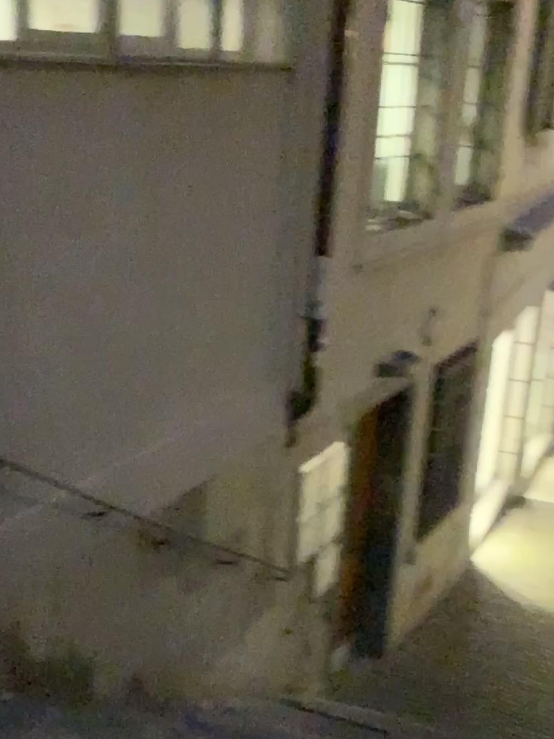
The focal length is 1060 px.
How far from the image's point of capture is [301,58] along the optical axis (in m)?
4.82

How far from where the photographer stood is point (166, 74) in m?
3.86

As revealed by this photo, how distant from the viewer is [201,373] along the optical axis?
177 inches

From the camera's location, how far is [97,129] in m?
3.54

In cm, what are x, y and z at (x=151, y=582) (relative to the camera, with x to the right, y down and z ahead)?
(-52, 88, 433)

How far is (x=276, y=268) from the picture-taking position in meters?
4.99

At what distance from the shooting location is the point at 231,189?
4456mm

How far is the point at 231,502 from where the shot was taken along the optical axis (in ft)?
15.9

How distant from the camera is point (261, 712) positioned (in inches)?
180

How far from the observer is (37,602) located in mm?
3636
